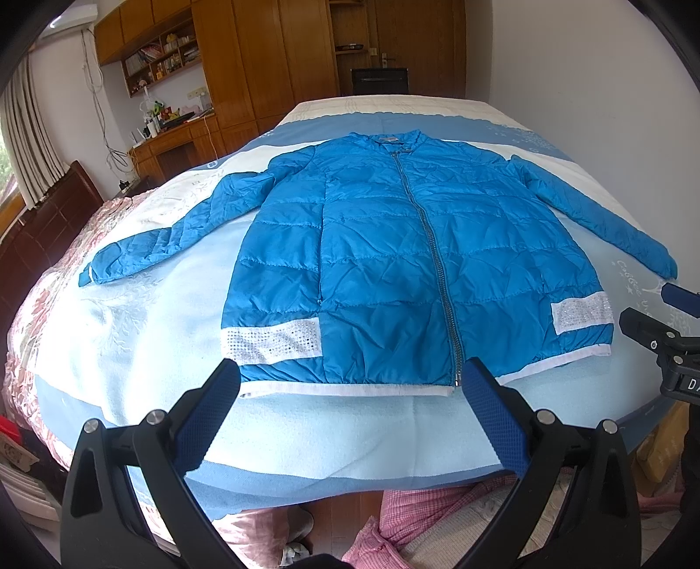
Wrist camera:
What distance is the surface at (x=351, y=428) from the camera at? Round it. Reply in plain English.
The surface at (x=351, y=428) sits 0.20 m from the camera.
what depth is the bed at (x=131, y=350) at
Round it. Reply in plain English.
From the lens, the bed at (x=131, y=350) is about 0.26 m away.
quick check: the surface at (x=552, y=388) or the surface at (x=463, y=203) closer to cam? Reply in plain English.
For the surface at (x=552, y=388) versus the surface at (x=463, y=203), closer to the camera is the surface at (x=552, y=388).
